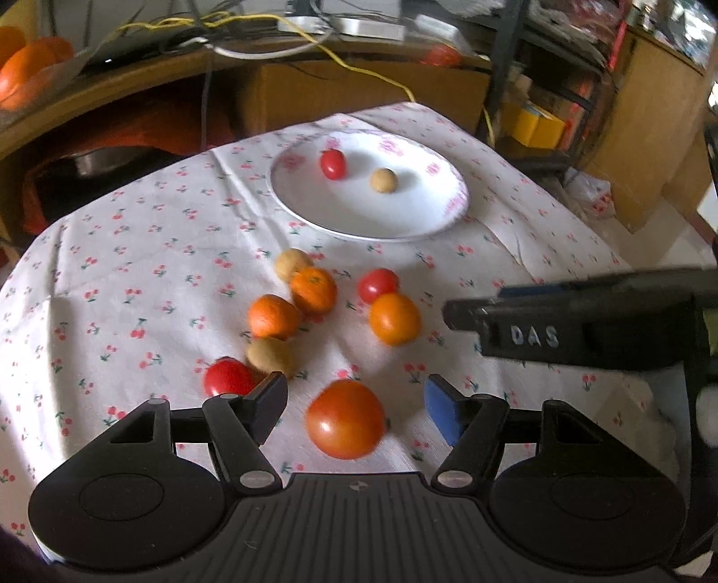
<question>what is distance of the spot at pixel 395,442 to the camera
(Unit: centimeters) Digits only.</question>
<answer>18.3</answer>
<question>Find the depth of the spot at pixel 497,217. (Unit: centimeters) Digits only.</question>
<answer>31.2</answer>
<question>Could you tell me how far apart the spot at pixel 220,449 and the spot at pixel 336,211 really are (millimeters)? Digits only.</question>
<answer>246</answer>
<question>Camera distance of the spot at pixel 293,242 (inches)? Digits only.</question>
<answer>10.7</answer>
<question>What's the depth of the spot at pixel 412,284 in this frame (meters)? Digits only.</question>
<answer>0.256</answer>
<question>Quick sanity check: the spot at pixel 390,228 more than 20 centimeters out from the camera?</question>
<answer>Yes</answer>
